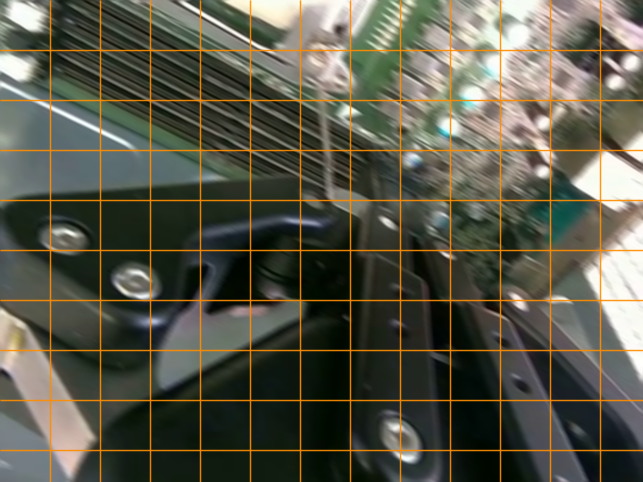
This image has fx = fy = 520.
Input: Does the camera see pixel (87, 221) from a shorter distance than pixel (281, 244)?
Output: yes
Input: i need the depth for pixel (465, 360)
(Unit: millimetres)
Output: 89 mm
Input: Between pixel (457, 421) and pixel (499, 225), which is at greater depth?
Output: pixel (499, 225)
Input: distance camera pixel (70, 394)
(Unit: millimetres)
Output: 68 mm
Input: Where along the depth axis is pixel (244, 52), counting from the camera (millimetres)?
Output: 192 mm
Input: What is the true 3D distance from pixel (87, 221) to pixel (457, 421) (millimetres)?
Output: 64 mm
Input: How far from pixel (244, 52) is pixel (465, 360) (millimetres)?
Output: 148 mm
